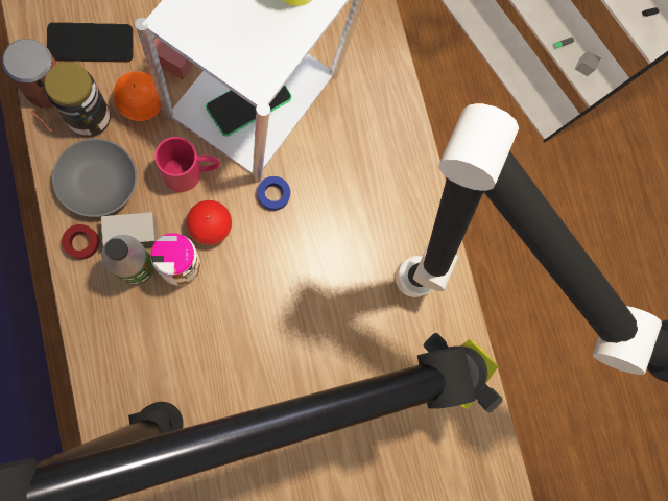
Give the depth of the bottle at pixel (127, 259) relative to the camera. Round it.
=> ~90 cm
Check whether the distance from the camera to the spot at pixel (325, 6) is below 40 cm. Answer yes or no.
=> No
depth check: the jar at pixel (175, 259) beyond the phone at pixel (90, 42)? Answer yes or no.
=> No
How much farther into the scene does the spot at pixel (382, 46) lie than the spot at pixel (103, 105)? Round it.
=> ~16 cm
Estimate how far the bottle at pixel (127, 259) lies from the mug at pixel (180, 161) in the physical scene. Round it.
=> ~25 cm
